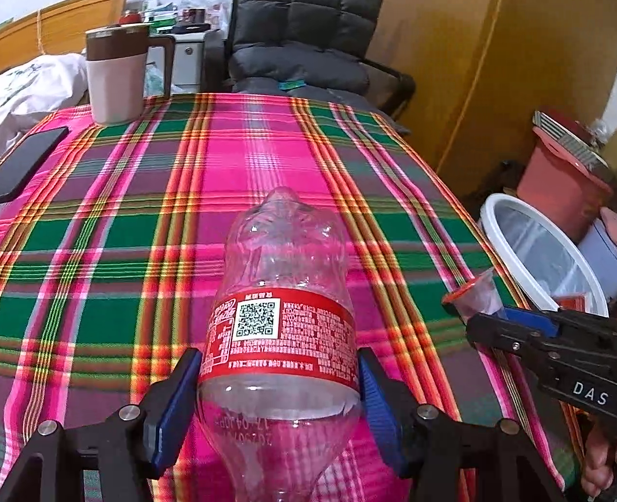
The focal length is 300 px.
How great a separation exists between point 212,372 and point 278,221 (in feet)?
0.226

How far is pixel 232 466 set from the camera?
2.94 inches

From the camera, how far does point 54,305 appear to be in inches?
5.02

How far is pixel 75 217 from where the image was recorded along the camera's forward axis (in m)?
0.181

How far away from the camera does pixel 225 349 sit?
90mm

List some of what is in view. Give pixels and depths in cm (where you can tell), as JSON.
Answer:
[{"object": "grey padded chair", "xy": [304, 36], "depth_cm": 71.5}, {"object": "pink bucket", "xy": [561, 182]}, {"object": "empty clear plastic bottle", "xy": [282, 324]}, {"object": "bin", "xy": [537, 251], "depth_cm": 38.6}, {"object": "black phone", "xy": [22, 168]}, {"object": "plaid-covered table", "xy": [138, 236], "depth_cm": 18.1}]

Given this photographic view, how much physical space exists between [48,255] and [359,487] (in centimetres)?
23.5

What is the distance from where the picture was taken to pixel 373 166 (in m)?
0.323

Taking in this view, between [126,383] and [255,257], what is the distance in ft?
0.290

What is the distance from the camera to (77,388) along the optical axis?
10.1cm

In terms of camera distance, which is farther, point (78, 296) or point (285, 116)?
point (285, 116)

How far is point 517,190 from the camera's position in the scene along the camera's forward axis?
67.0cm

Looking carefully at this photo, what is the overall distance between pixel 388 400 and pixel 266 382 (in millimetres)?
38

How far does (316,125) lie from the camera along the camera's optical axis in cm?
38.4

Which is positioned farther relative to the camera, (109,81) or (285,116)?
(285,116)

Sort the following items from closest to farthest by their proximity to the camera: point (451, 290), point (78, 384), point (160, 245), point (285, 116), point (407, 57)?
point (78, 384) → point (160, 245) → point (451, 290) → point (285, 116) → point (407, 57)

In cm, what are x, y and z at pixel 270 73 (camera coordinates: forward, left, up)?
(72.5, 9.5, 49.6)

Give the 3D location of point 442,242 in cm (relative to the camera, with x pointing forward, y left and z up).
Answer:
(24.8, -11.9, 0.9)
